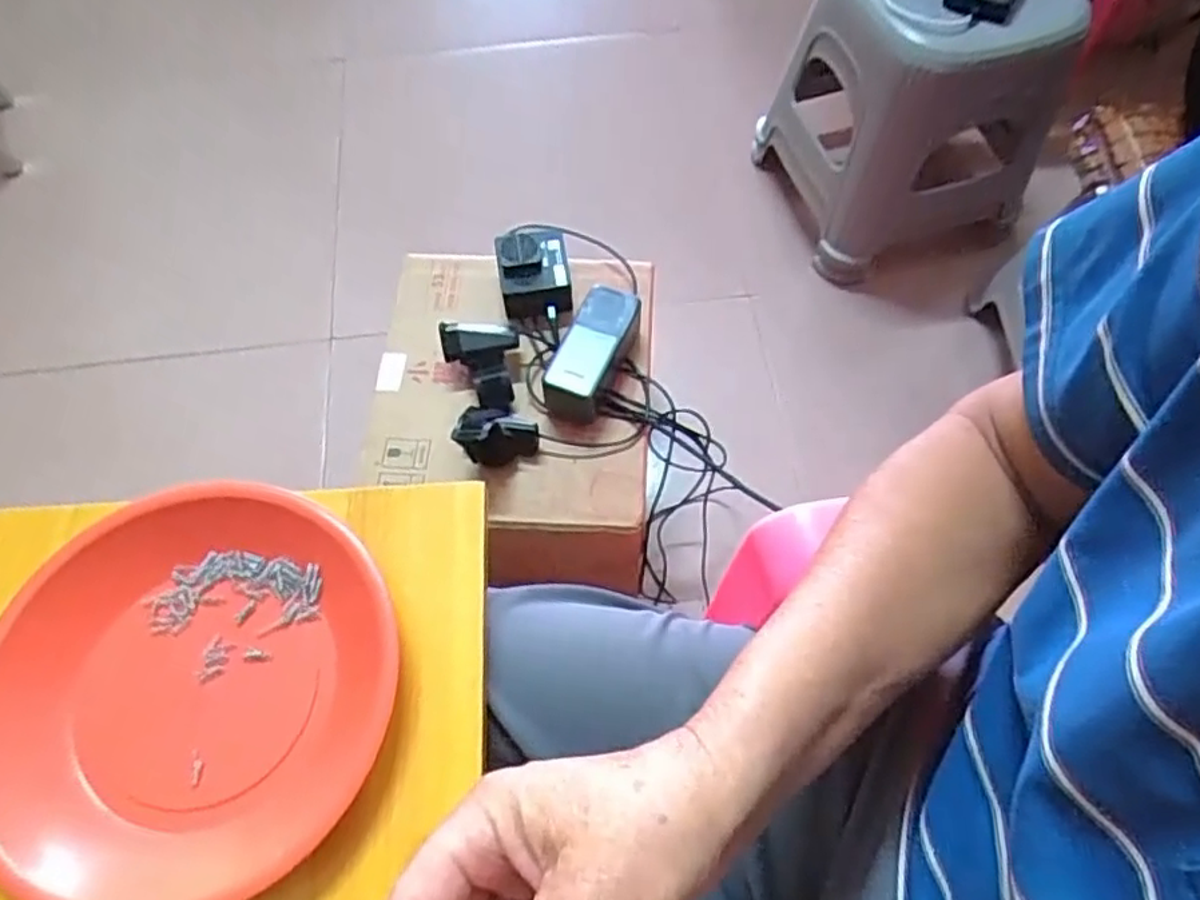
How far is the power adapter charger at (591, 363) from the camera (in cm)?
76.1
